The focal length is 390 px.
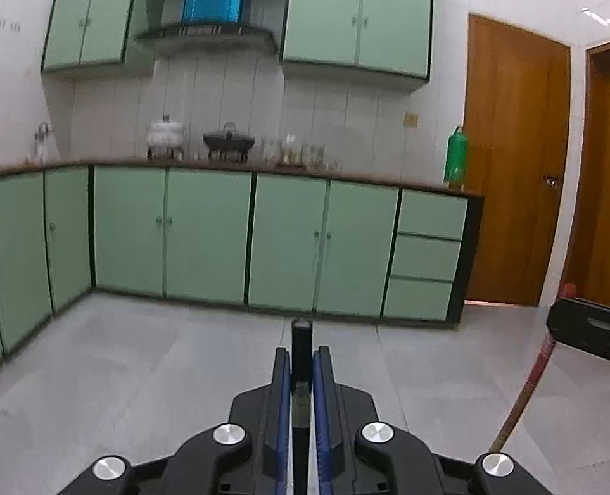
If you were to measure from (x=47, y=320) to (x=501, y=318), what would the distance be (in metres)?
2.67

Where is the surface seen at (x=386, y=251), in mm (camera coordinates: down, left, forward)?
(20, -412, 1952)

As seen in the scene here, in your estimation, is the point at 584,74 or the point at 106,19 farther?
the point at 584,74

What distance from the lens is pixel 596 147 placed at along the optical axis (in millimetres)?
2137

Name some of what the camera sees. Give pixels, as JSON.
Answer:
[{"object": "black chopstick", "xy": [300, 435]}]

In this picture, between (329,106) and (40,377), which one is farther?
(329,106)

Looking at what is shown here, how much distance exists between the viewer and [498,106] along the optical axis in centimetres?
226.0

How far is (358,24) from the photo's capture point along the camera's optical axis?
1776mm

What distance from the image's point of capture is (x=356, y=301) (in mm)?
2022

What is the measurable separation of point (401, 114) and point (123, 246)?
72.02 inches

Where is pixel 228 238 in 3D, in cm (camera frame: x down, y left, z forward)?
(-4.7, 38.7, 196.5)

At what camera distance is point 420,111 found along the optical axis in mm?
2288

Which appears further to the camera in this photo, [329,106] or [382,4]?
[329,106]

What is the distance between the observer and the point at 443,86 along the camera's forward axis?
7.361 feet

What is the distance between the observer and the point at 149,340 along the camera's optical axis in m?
1.64

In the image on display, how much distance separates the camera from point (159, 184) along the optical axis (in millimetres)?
1904

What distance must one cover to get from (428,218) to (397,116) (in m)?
0.78

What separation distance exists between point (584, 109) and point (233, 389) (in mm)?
2828
